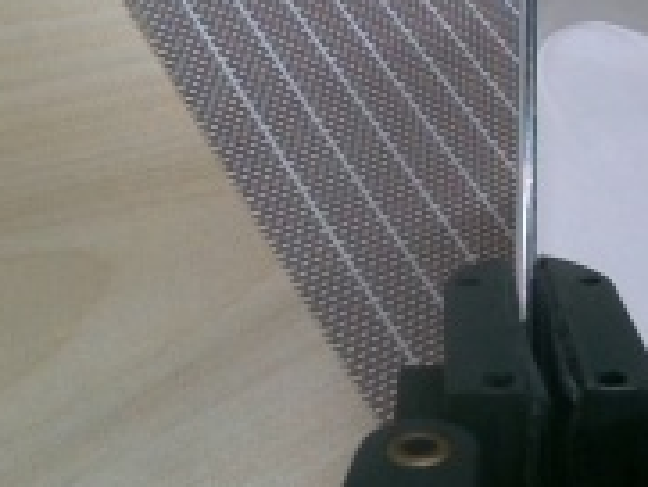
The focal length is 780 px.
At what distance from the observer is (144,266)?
157 mm

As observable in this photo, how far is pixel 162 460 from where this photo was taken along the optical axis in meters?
0.14

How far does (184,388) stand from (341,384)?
0.093ft

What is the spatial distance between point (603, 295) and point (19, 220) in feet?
0.37

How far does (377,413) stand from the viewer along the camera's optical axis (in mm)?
146

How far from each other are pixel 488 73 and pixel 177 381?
11.8cm

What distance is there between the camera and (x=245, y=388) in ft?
0.48

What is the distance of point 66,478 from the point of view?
132 millimetres

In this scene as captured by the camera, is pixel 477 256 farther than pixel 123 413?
Yes

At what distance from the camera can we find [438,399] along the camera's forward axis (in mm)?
82

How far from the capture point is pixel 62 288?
0.15 meters

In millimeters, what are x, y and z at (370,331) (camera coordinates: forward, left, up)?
(156, -10, -18)

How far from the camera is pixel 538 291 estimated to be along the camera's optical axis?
0.315ft

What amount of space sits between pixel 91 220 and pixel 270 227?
0.04 m

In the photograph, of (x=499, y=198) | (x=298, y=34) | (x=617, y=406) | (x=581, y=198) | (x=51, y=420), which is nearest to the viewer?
(x=617, y=406)

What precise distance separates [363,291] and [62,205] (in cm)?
6.1

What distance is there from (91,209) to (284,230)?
0.04 meters

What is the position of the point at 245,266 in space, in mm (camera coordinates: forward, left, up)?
(161, 15, -5)

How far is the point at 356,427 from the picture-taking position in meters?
0.14

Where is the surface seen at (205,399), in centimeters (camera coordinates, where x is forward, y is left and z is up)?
(14.3, 2.1, -2.8)

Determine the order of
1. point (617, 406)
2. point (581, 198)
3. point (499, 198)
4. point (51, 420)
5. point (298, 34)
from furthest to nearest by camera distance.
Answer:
point (298, 34) → point (499, 198) → point (581, 198) → point (51, 420) → point (617, 406)

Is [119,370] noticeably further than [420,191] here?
No

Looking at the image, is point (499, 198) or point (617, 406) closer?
point (617, 406)
